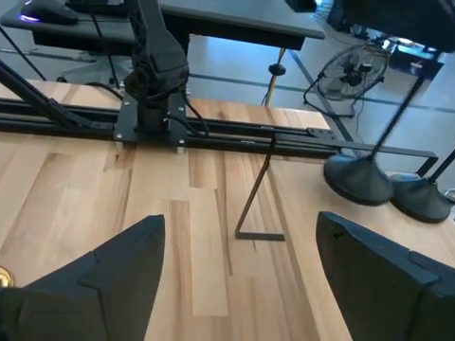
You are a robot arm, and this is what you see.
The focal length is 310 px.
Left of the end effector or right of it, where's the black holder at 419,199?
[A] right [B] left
A

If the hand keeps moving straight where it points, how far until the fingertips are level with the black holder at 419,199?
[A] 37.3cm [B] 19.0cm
B

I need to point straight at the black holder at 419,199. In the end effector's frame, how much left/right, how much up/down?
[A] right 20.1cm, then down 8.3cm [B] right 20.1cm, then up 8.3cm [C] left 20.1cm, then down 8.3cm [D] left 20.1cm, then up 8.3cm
A

